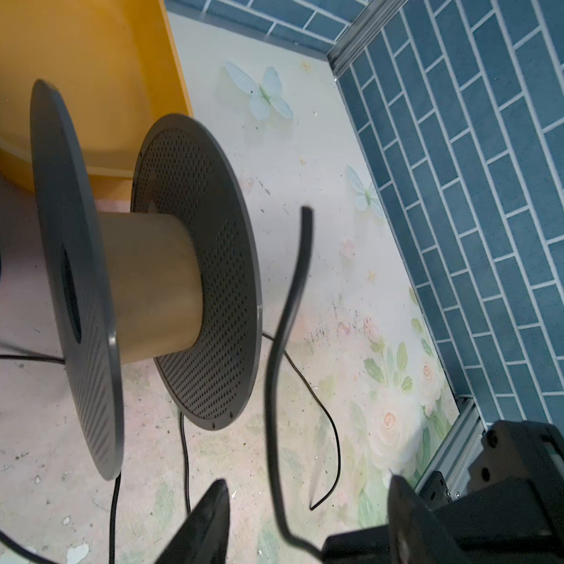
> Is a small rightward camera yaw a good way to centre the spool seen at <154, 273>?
No.
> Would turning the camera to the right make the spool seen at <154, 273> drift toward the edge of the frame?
Yes.
